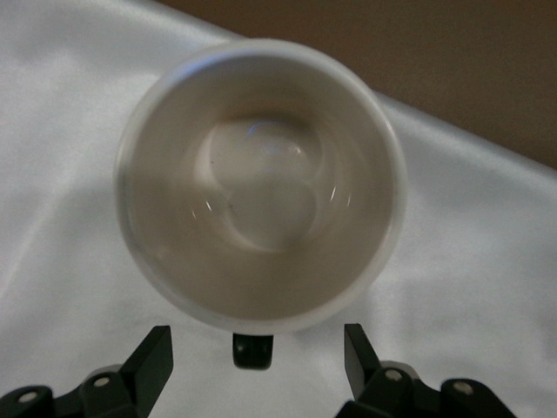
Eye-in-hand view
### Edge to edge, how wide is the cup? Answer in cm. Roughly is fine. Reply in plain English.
roughly 15cm

